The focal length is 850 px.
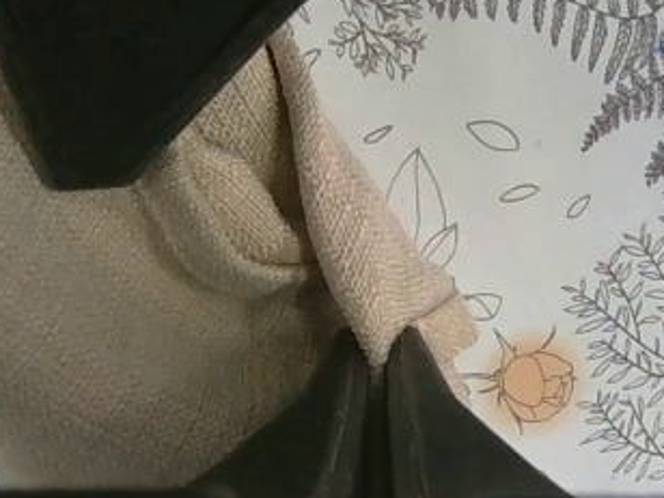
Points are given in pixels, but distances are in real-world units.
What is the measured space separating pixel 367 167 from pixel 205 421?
0.053 metres

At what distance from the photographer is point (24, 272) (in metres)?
0.125

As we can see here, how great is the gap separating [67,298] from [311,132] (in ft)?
0.146

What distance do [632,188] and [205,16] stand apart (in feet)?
0.366

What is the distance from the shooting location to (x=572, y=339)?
7.14 inches

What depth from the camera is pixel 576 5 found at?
0.534 feet

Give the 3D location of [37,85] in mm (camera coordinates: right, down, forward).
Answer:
(-37, -21, 108)

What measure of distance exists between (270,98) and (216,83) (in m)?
0.025

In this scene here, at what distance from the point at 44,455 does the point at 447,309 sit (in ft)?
0.237

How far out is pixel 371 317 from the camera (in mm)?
132

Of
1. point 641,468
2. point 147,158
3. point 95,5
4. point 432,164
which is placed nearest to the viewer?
point 95,5

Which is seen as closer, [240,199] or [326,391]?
[326,391]

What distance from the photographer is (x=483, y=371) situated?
17.5 cm

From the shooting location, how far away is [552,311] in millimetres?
178

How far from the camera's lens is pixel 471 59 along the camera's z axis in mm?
158

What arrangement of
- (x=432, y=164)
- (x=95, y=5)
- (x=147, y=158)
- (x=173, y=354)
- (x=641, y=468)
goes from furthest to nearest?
(x=641, y=468), (x=432, y=164), (x=173, y=354), (x=147, y=158), (x=95, y=5)

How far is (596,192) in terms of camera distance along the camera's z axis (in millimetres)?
174

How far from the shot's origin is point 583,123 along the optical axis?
0.170 meters

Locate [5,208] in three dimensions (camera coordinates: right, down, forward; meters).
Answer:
(-0.045, -0.006, 0.120)

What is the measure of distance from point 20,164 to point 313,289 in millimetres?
49

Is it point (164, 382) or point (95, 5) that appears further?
point (164, 382)

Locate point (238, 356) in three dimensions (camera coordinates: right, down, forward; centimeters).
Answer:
(-1.6, 1.8, 14.5)

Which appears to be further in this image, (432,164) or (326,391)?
(432,164)
